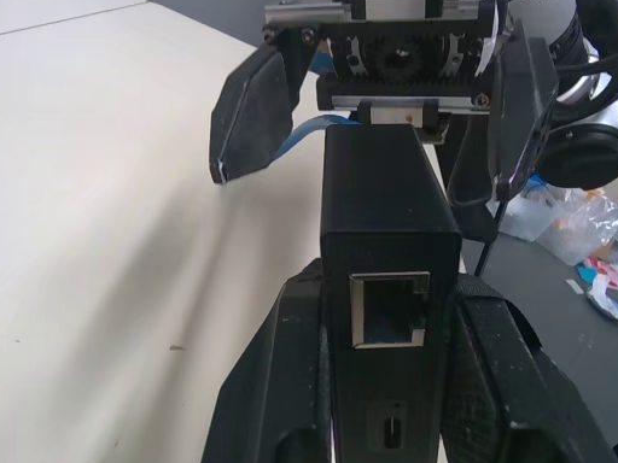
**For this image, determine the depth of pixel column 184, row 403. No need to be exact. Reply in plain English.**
From the viewpoint of this photo, pixel column 184, row 403 is 18cm away.

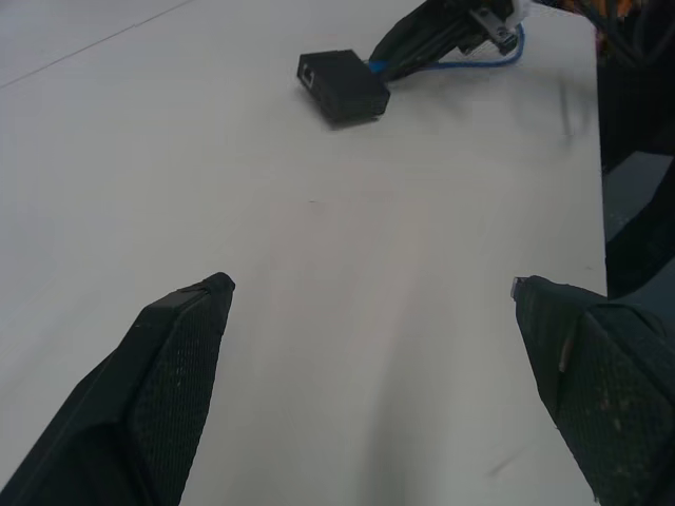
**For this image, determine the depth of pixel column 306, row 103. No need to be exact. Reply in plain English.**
From the viewpoint of this photo, pixel column 306, row 103 is 30cm away.

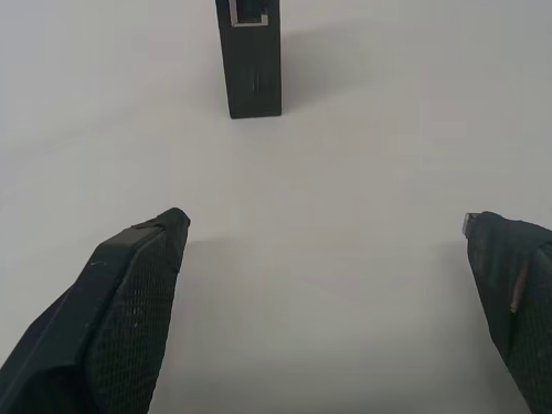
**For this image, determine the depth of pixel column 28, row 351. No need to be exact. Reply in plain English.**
From the viewpoint of this photo, pixel column 28, row 351 is 6cm away.

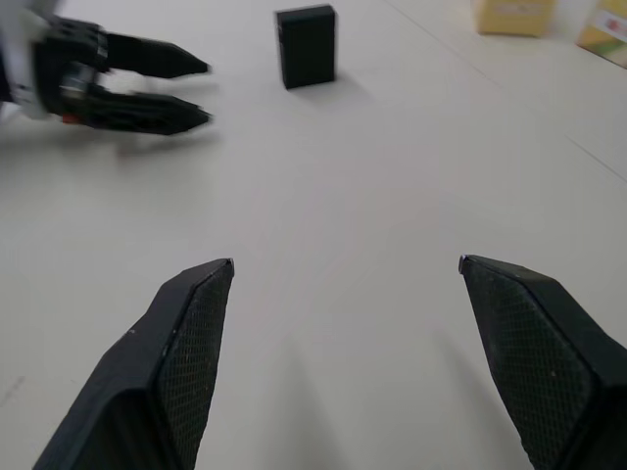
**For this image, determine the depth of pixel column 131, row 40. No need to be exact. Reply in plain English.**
From the viewpoint of this photo, pixel column 131, row 40 is 28cm away.

